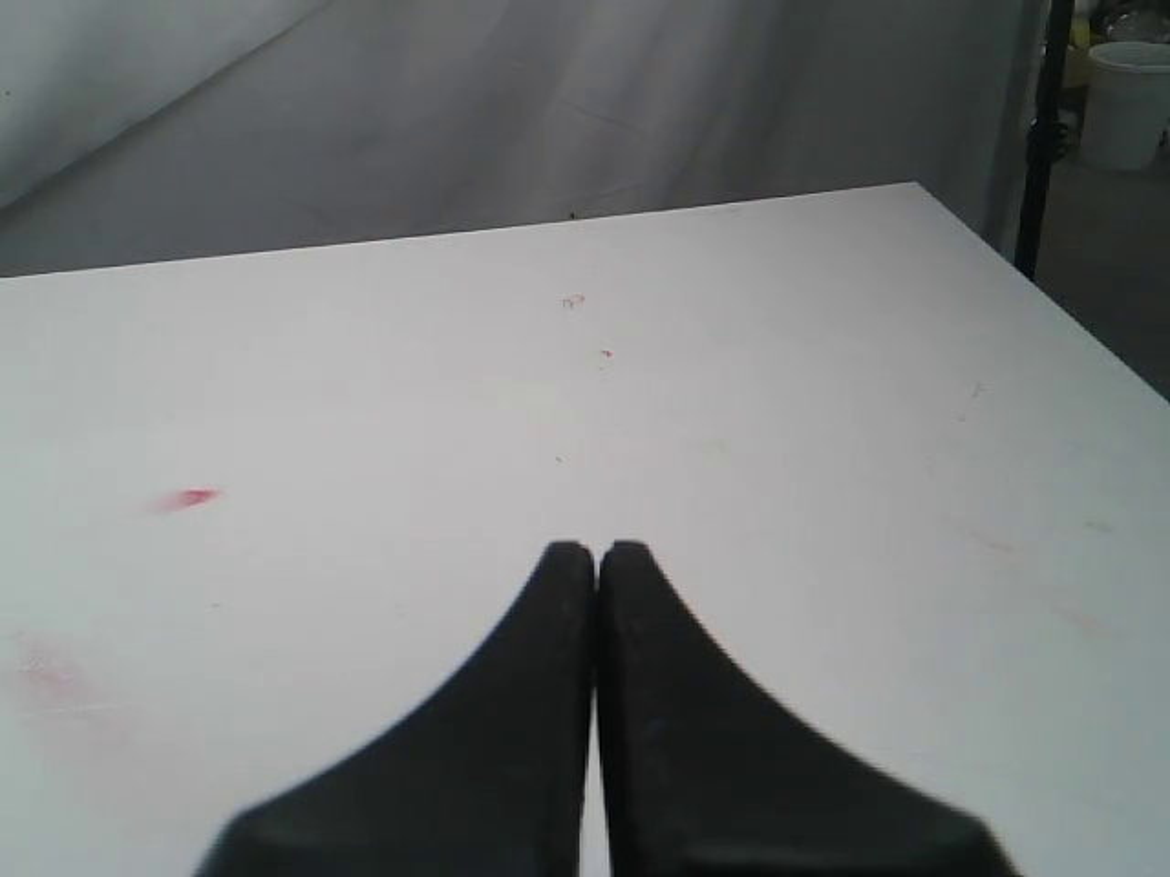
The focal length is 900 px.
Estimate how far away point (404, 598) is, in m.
0.368
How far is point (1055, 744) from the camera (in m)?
0.295
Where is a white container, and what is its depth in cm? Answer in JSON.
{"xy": [1127, 114], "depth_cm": 242.2}
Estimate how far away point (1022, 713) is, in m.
0.306
